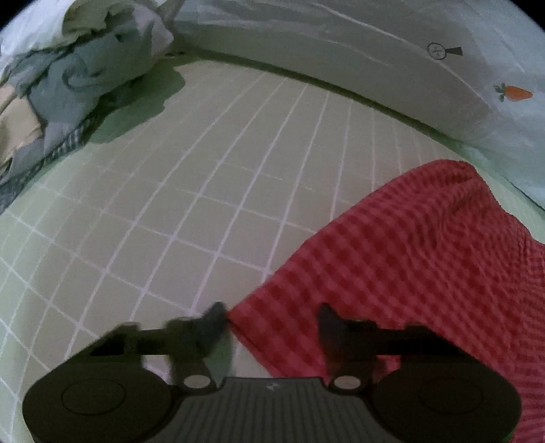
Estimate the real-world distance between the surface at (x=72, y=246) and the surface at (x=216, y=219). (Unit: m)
0.132
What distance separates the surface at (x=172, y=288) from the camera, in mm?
166
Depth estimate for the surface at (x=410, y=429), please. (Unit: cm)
3.7
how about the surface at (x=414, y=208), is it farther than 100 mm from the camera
yes
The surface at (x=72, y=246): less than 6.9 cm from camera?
no
